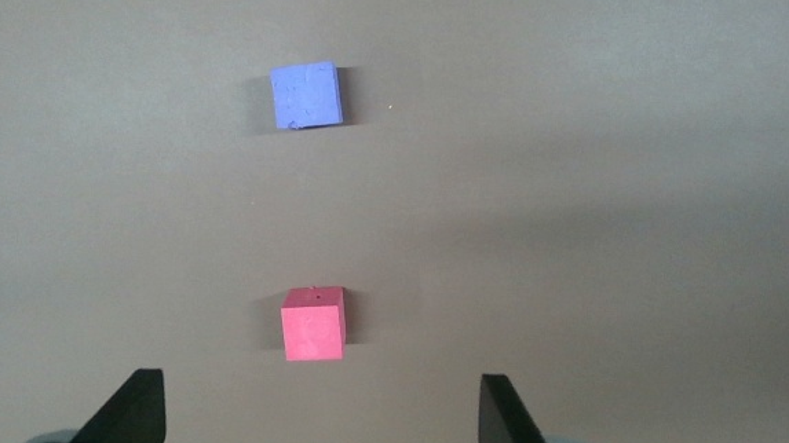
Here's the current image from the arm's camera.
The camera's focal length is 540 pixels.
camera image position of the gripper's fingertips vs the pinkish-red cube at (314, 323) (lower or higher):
lower
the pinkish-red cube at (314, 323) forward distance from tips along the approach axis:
38.0cm
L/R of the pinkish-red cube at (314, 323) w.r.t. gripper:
left
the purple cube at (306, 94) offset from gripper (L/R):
3.9cm to the left
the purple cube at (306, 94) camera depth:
51.4cm
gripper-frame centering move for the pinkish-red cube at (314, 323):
3.4cm to the left, 9.7cm down
